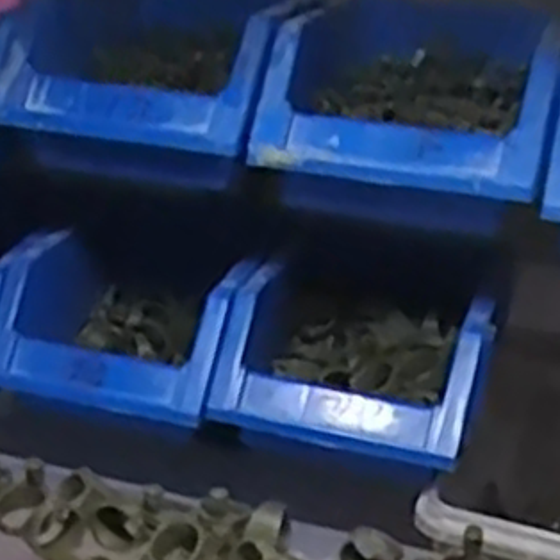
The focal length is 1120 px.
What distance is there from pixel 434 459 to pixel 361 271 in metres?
0.133

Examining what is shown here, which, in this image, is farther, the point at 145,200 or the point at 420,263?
the point at 145,200

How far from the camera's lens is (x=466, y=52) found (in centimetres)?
55.5

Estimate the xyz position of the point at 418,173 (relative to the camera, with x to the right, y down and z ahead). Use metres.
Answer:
(0.058, -0.044, 0.479)

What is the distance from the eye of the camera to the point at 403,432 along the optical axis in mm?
524

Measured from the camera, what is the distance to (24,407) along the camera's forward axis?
0.805 meters

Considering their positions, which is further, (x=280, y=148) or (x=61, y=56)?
(x=61, y=56)

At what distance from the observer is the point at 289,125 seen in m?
0.492

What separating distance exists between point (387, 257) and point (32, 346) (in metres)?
0.195

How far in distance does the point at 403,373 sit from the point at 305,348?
6.2cm

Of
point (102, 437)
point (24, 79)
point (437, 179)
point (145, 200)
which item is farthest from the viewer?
point (102, 437)

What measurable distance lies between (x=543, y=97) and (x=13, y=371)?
11.34 inches

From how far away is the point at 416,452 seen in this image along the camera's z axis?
0.519 m

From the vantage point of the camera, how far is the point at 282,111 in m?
0.495

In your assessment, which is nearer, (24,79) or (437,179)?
(437,179)

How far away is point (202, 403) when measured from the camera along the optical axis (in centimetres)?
54.3

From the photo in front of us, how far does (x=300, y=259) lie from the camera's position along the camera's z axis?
0.609 metres

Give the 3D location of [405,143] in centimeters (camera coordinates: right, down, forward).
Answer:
(5.3, -5.7, 48.2)

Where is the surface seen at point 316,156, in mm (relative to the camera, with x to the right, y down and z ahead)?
(16, -53, 489)

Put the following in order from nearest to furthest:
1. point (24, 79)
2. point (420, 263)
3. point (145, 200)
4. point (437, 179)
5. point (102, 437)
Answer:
point (437, 179) < point (24, 79) < point (420, 263) < point (145, 200) < point (102, 437)

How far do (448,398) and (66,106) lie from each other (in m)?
0.222

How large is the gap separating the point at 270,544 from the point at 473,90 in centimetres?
22.9

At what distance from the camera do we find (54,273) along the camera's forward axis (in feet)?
2.005
